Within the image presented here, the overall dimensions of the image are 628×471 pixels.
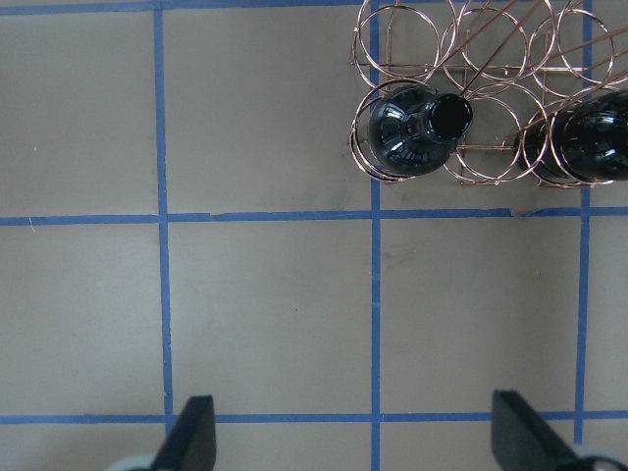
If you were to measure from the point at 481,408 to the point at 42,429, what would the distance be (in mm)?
524

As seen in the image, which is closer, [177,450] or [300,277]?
[177,450]

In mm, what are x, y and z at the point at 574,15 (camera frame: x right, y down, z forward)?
(288, -246, 505)

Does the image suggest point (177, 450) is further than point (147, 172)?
No

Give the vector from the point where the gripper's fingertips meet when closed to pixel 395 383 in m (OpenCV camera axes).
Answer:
(0.082, 0.115, 0.374)

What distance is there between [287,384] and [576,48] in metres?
0.494

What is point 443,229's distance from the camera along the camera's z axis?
0.522 m

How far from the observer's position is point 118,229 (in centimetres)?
52.9

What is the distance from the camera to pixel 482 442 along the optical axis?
0.537 metres

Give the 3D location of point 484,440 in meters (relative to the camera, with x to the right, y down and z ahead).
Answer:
(0.198, 0.241, 0.537)

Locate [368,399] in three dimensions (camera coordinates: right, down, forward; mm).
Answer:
(61, 193, 536)

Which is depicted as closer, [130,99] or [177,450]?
[177,450]

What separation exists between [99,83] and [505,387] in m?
0.584

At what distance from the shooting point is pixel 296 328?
53.2 cm

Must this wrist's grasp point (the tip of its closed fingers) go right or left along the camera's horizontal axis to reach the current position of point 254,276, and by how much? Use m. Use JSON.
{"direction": "left", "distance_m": 0.083}

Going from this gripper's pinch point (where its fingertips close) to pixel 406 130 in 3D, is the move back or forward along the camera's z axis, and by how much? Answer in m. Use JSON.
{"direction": "forward", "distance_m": 0.176}

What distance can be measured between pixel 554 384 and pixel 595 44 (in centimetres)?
39.0

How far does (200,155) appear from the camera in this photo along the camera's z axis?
0.521 m

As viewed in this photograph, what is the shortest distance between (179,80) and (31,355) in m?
0.368

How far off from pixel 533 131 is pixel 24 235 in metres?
0.572

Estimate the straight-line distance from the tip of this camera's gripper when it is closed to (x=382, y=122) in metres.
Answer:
0.250

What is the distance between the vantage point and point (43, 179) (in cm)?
52.6

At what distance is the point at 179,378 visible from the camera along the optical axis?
0.539 metres

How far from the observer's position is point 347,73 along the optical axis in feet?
1.681

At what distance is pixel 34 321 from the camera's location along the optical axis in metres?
0.538
